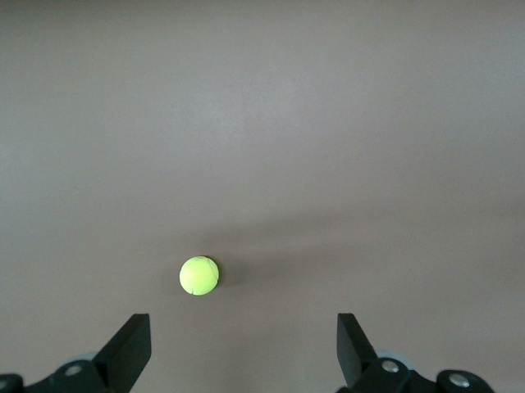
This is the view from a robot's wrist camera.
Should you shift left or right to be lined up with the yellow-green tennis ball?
left
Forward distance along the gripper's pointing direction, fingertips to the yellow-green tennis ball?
14.3 in
